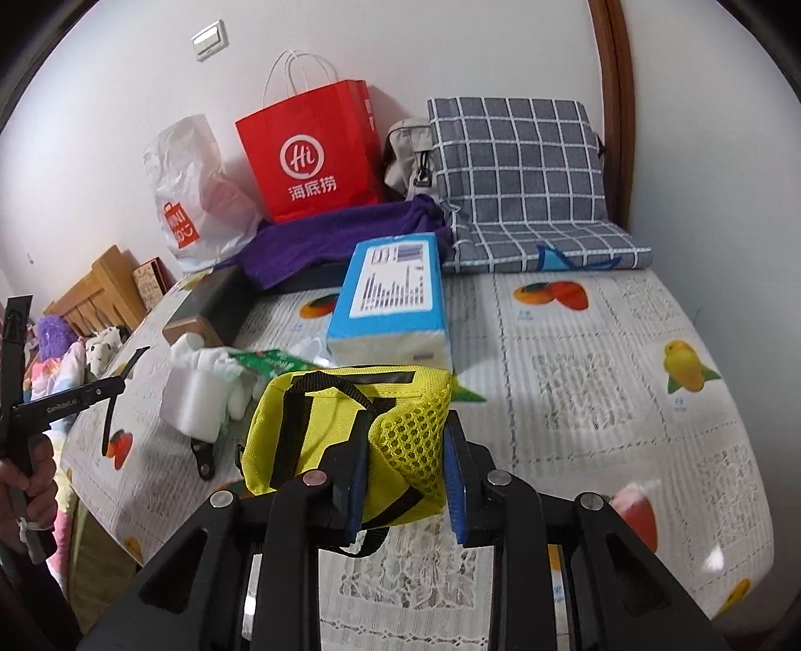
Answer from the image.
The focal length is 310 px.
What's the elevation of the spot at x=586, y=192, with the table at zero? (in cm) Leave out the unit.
5.7
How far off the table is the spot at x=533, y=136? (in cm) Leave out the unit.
14.0
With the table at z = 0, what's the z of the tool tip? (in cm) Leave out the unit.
8.0
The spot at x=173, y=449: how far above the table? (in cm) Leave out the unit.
0.0
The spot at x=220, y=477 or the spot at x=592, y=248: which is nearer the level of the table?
spot at x=220, y=477
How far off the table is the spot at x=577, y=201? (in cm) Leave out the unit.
4.2
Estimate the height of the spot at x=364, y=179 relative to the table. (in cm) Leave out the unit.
8.3
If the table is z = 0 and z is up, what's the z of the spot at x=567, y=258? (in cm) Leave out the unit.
1.8
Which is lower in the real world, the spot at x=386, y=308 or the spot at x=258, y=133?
spot at x=386, y=308
